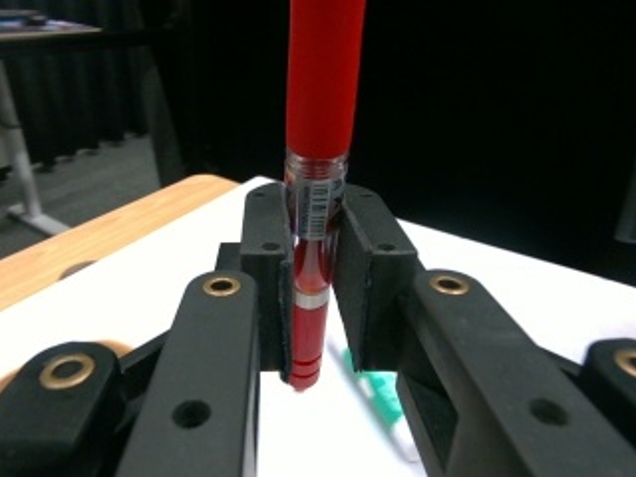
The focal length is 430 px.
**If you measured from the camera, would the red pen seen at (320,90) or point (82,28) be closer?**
the red pen seen at (320,90)

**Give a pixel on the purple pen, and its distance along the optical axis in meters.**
This image doesn't seem to have a purple pen in it.

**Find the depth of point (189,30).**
approx. 1.21 metres

